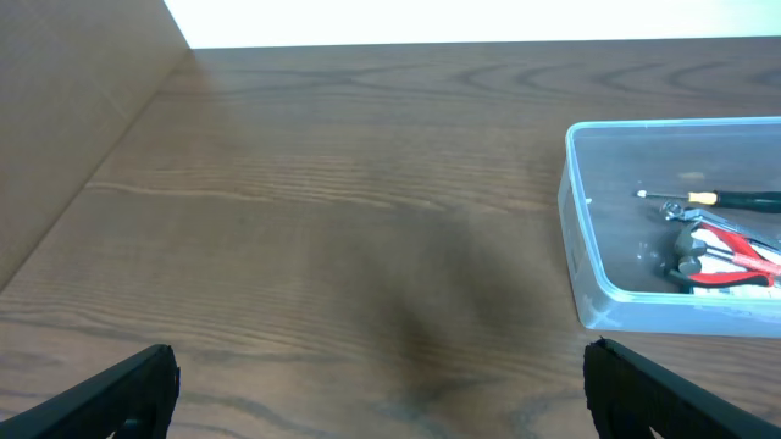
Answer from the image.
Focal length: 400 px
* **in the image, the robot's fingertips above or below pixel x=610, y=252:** below
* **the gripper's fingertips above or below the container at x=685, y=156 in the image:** below
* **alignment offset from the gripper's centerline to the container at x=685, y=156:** 296 millimetres right; 44 millimetres down
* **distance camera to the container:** 398 millimetres
